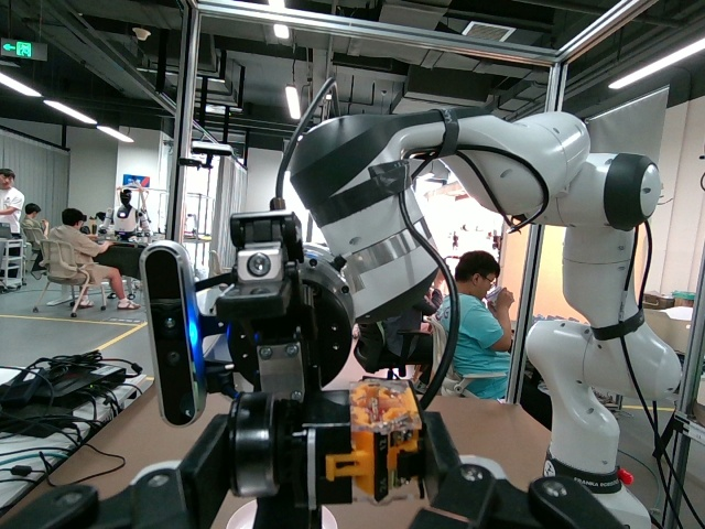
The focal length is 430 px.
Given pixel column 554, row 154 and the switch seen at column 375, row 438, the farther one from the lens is pixel column 554, row 154.
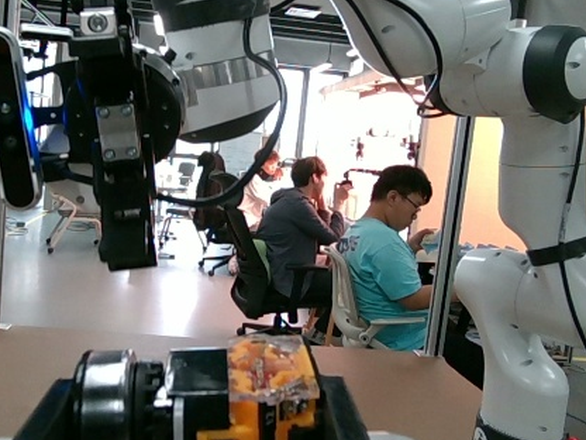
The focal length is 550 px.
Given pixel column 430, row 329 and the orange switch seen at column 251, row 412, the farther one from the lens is pixel column 430, row 329.
